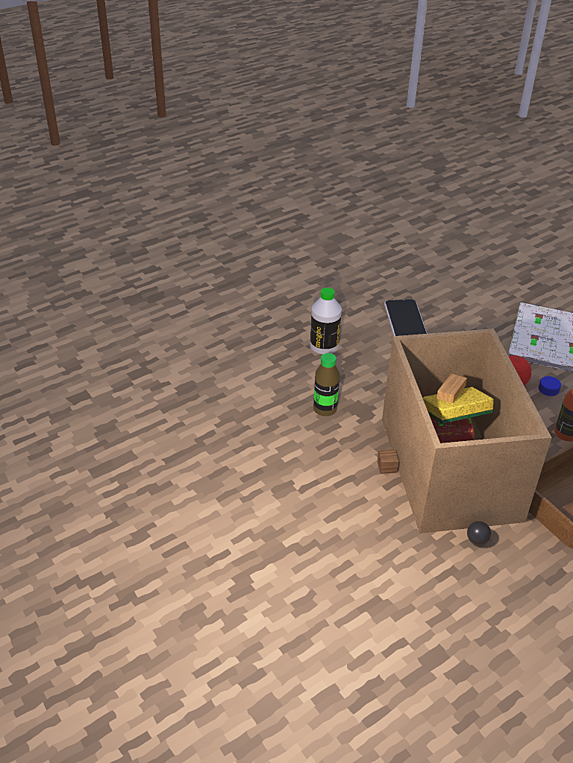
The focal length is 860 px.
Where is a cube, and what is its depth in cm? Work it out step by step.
Pixel: (387, 461)
Edges: (387, 449), (387, 472)
Size in the image = 472 - 449 = 23 px
Actual size ~ 4.4 cm
Depth = focal length * actual size / size in the image = 860 * 4.4 / 23 = 164.5 cm
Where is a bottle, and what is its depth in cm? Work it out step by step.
Pixel: (326, 386)
Edges: (315, 384), (338, 385)
Size in the image = sqrt((338 - 315)**2 + (385 - 384)**2) = 23 px
Actual size ~ 4.7 cm
Depth = focal length * actual size / size in the image = 860 * 4.7 / 23 = 175.7 cm
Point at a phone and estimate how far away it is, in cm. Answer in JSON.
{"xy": [404, 317], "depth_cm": 203.1}
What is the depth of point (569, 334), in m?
1.989
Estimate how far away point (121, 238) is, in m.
2.285
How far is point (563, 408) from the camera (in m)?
1.708
